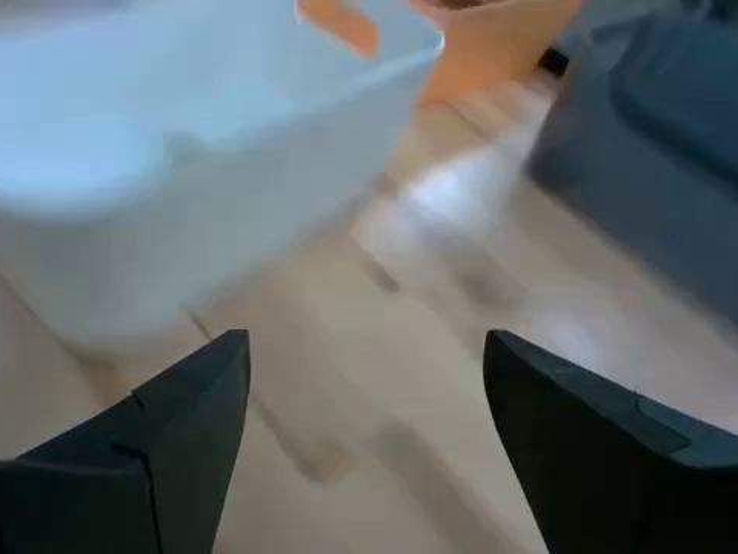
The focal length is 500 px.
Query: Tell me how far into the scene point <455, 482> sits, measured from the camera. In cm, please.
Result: 18.2 cm
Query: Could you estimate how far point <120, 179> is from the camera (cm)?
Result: 23.3 cm
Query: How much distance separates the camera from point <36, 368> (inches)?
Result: 6.7 in
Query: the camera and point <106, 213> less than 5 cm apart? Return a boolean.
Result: false
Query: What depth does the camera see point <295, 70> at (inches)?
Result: 11.0 in
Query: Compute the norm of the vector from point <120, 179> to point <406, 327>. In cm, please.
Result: 15.3 cm
